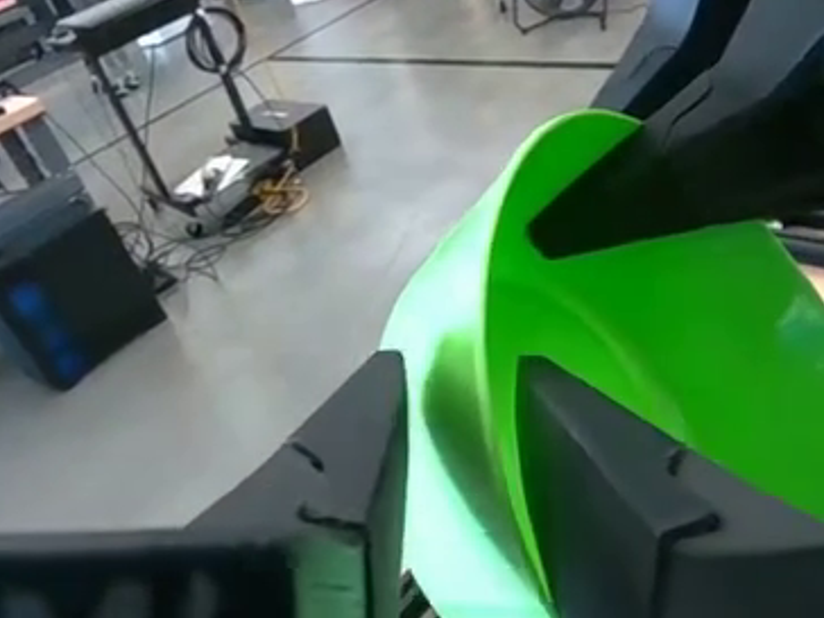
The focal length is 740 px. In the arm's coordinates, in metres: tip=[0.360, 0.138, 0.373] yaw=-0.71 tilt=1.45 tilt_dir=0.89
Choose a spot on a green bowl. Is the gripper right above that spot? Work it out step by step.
Green bowl: pixel (682, 320)
Where the gripper would land: (467, 386)
Error right in the image ~ 0.052 m
Error up in the image ~ 0.071 m
Image right, in the arm's axes = (cos(yaw), sin(yaw)) = (cos(-0.71), sin(-0.71)) = (0.758, -0.652)
Image up, in the arm's axes = (-sin(yaw), cos(yaw)) = (0.652, 0.758)
Move = error right * image right + error up * image up = 0.052 * (0.758, -0.652) + 0.071 * (0.652, 0.758) = (0.086, 0.020) m
New position = tip + move = (0.360, 0.138) + (0.086, 0.020) = (0.446, 0.158) m
Length of the move = sqrt(0.086**2 + 0.020**2) = 0.088 m
Lined up (within 0.02 m)? 0.088 >= 0.02, so no
